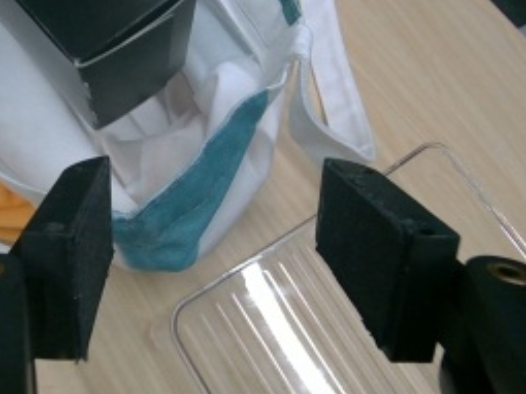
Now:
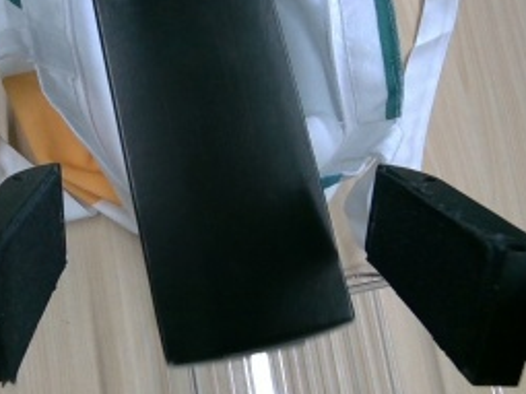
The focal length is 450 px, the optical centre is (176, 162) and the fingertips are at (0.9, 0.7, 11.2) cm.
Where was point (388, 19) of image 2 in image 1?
out of view
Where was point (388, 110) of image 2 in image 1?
[287, 15]
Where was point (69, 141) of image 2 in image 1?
out of view
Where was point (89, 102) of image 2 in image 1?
out of view
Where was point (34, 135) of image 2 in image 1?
out of view
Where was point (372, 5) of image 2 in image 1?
out of view
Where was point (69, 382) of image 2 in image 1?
out of view
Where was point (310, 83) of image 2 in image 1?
[207, 36]
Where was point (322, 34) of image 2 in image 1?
out of view
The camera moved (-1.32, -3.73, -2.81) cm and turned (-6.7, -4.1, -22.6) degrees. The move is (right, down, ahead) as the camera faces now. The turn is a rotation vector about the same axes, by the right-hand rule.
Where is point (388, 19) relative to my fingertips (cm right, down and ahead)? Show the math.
Same point in image 1: out of view, so can't triangulate
Estimated depth ≈ 23.1 cm
Right of the camera = (x − centre x) × depth / focal length = (388 − 176) × 23.1 / 450 = 10.9 cm
Down from the camera = (y − centre y) × depth / focal length = (19 − 162) × 23.1 / 450 = -7.3 cm
From the fingertips = (right, down, depth) − fingertips = (10.9, -7.3, 23.1) − (0.9, 0.7, 11.2) = (10.0, -8.0, 11.9) cm
Between the fingers? no
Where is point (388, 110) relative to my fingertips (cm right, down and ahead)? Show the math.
Same point in image 1: (287, 15)
Lens distortion: small
With the camera's turn undone = (287, 15) rotated by (6.7, 4.1, 22.6) degrees = (389, 16)
Shift in y = 16 − 110 = -94 px
Pixels from centre = 16 − 162 = -146 px
Depth = (focal length × move down − pixels from centre × move ahead) / shift = (450 × (-3.73) − (-146) × (-2.81)) / (-94) = (-1678.5 − 410.26) / (-94) = -2088.76 / (-94) = 22.2 cm
Right of the camera = (x − centre x) × depth / focal length = (388 − 176) × 22.2 / 450 = 10.5 cm
Down from the camera = (y − centre y) × depth / focal length = (110 − 162) × 22.2 / 450 = -2.6 cm
From the fingertips = (right, down, depth) − fingertips = (10.5, -2.6, 22.2) − (0.9, 0.7, 11.2) = (9.6, -3.3, 11.0) cm
Between the fingers? no
